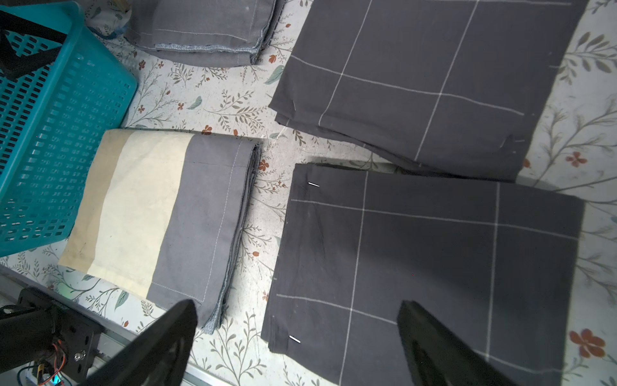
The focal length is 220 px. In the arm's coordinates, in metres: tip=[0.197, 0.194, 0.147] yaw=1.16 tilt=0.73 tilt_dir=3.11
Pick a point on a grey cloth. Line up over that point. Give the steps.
Grey cloth: at (423, 81)
Going straight down, the gripper lands at: (339, 272)
Error right in the picture: about 0.085 m
Error up in the picture: about 0.166 m
Picture right, in the arm's axes = (cos(yaw), sin(yaw)) = (cos(1.16), sin(1.16)) = (0.399, 0.917)
Picture up, in the arm's axes = (-sin(yaw), cos(yaw)) = (-0.917, 0.399)
Move = error right * picture right + error up * picture up = 0.085 * (0.399, 0.917) + 0.166 * (-0.917, 0.399) = (-0.118, 0.144) m
New position = tip + move = (0.197, 0.194) + (-0.118, 0.144) = (0.079, 0.338) m
Length of the move = sqrt((-0.118)^2 + 0.144^2) = 0.186 m
Lined up already (within 0.02 m)? 0.186 >= 0.02, so no
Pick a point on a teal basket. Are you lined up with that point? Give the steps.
Teal basket: at (69, 101)
Going straight down, the gripper lands at: (339, 272)
Error right in the picture: about -0.336 m
Error up in the picture: about 0.191 m
Picture right, in the arm's axes = (cos(yaw), sin(yaw)) = (cos(1.16), sin(1.16)) = (0.399, 0.917)
Picture up, in the arm's axes = (-sin(yaw), cos(yaw)) = (-0.917, 0.399)
Move = error right * picture right + error up * picture up = -0.336 * (0.399, 0.917) + 0.191 * (-0.917, 0.399) = (-0.309, -0.232) m
New position = tip + move = (0.197, 0.194) + (-0.309, -0.232) = (-0.112, -0.038) m
Length of the move = sqrt((-0.309)^2 + (-0.232)^2) = 0.386 m
Lined up (within 0.02 m)? 0.386 >= 0.02, so no
